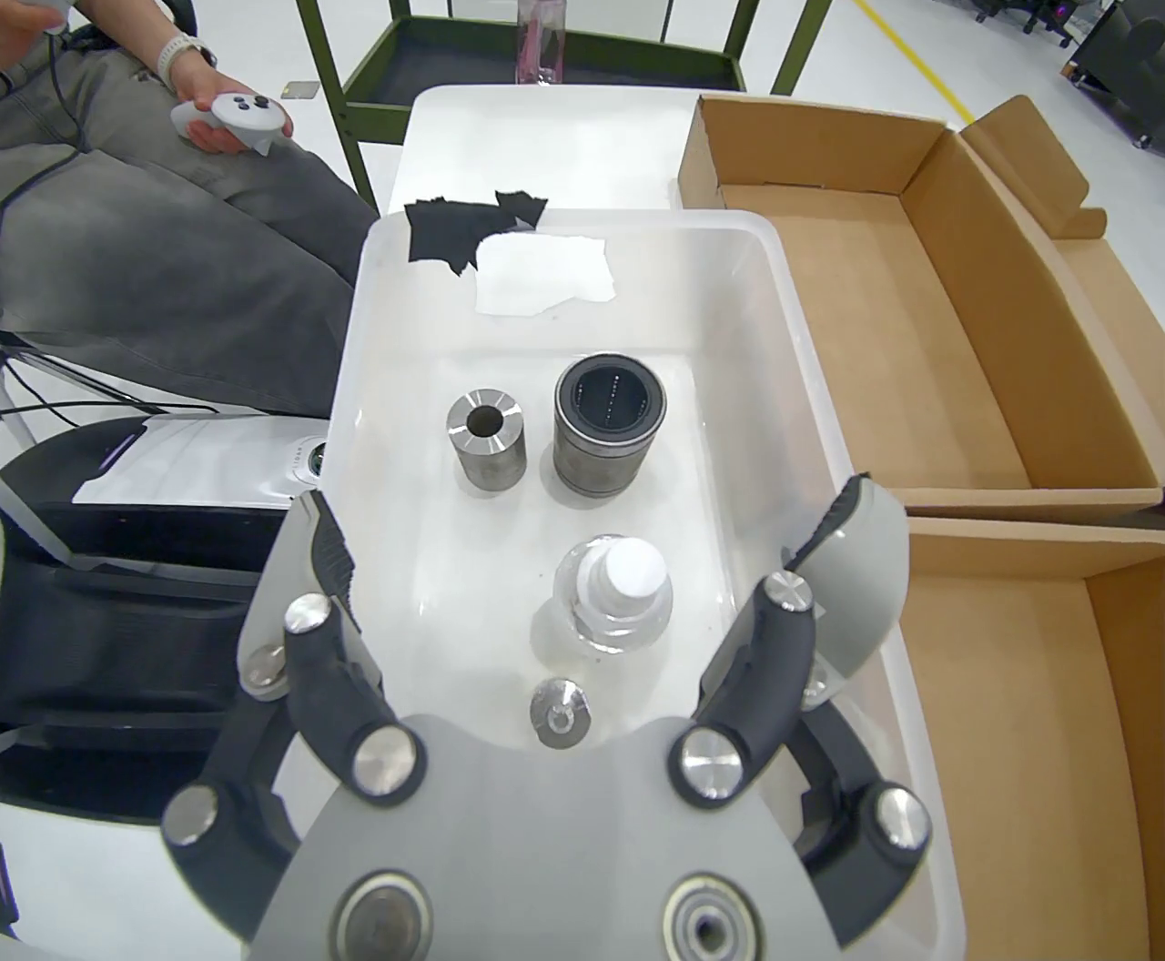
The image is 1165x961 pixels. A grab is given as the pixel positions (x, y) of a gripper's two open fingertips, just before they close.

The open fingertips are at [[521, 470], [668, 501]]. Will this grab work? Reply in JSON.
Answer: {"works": false, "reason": "slips"}

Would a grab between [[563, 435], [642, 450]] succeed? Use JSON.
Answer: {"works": false, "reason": "too_narrow"}

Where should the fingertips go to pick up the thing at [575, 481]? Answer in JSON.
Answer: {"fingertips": [[535, 415], [675, 440]]}

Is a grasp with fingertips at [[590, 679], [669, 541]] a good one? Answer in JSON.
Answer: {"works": true}

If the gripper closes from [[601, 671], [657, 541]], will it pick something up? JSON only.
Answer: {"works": true}

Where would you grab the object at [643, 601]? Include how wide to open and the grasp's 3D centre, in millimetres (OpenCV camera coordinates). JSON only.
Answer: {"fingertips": [[582, 661], [640, 533]], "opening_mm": 51, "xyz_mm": [16, 48, 160]}

